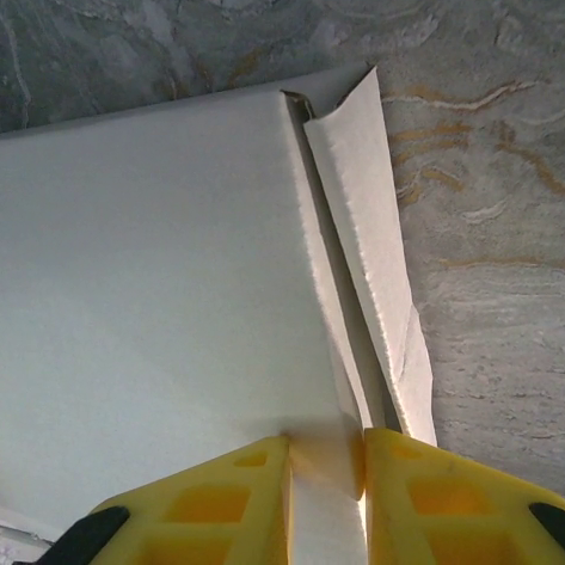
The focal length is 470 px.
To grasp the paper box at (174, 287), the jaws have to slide left.
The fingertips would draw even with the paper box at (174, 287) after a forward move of 1.7 cm.
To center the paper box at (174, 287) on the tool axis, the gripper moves 3.2 cm left and 3.0 cm up.
